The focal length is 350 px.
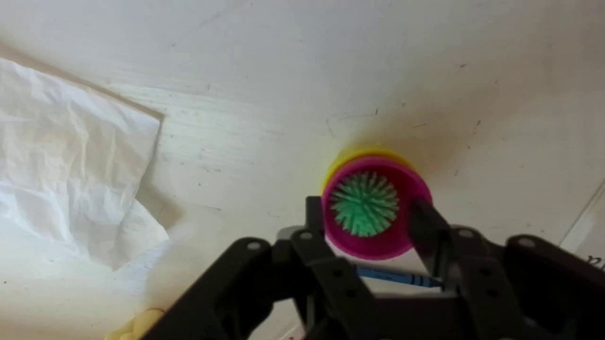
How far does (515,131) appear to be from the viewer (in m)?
0.220

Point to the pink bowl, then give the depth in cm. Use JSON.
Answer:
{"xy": [373, 248], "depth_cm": 19.9}

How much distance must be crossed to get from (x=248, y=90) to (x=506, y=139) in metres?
0.167

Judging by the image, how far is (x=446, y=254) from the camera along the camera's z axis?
12.3 centimetres

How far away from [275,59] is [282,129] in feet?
0.142

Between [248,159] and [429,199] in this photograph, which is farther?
[248,159]

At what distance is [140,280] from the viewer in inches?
10.96

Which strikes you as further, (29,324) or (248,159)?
(29,324)

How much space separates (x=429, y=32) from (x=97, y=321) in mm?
342

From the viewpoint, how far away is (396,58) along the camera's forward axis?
0.668 ft

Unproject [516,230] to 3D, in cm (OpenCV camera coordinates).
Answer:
(15.1, 4.2, 24.9)

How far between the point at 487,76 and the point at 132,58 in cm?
21.2

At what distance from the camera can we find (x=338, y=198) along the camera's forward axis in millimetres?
197

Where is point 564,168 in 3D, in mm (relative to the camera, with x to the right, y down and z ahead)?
(170, -2, 228)

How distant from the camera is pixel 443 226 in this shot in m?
0.134

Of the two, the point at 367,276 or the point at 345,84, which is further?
the point at 367,276

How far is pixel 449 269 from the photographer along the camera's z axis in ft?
0.375

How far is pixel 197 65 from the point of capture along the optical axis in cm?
20.8
